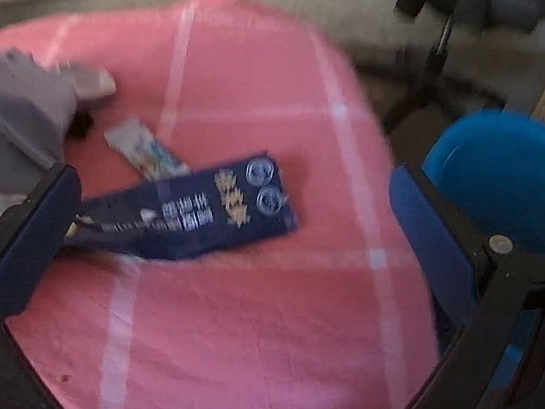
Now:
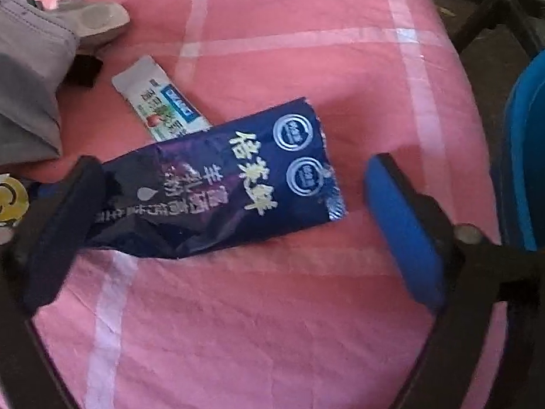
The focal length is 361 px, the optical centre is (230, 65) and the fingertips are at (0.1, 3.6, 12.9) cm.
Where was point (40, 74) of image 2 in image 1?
[54, 121]
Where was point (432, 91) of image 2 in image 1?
[359, 152]
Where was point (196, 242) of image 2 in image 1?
[190, 248]
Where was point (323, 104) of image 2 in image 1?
[277, 157]
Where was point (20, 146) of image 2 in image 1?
[33, 178]
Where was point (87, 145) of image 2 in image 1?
[87, 182]
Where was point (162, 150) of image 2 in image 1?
[161, 184]
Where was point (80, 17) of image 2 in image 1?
[76, 79]
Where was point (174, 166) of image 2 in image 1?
[169, 195]
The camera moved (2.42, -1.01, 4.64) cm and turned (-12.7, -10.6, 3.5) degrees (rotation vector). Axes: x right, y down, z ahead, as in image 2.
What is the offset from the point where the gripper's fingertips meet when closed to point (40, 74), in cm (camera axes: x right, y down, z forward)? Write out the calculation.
Match in image 1: (54, 121)
Lens distortion: significant, but it mostly cancels in the depth
Corrected for the turn = (54, 121) rotated by (12.7, 10.6, -3.5) degrees = (133, 47)
Disparity in x = 133 - 40 = 93 px
Pixels from centre = 133 - 230 = -97 px
Depth = (focal length · move right - pixels from centre · move ahead) / disparity = (361 · 2.42 - (-97) · 4.64) / 93 = (873.62 - (-450.08)) / 93 = 1323.7 / 93 = 14.2 cm
Right of the camera ≈ -8.3 cm
Down from the camera ≈ 0.4 cm
Offset = (right, down, depth) - fingertips = (-8.3, 0.4, 14.2) - (0.1, 3.6, 12.9) = (-8.4, -3.2, 1.3) cm
Between the fingers? no
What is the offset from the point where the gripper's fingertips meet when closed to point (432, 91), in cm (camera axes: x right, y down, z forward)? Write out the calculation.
Match in image 1: (359, 152)
Lens distortion: too large to triangulate
Depth by eye ≈ 13.0 cm
Right of the camera ≈ 8.2 cm
Down from the camera ≈ 1.1 cm
Offset = (right, down, depth) - fingertips = (8.2, 1.1, 13.0) - (0.1, 3.6, 12.9) = (8.1, -2.5, 0.1) cm
Between the fingers? no
